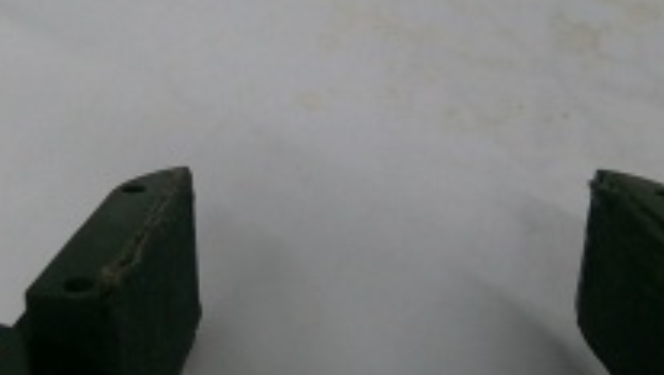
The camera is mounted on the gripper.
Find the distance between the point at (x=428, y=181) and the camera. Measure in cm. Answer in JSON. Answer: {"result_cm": 13.5}
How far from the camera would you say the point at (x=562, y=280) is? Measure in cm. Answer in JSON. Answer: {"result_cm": 12.6}
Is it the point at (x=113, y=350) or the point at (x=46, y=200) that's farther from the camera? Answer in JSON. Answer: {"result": "point at (x=46, y=200)"}
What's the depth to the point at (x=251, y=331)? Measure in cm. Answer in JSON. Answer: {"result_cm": 11.7}
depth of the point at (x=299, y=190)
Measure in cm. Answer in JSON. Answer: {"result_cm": 13.2}
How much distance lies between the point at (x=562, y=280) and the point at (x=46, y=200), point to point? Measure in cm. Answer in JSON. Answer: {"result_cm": 9.5}
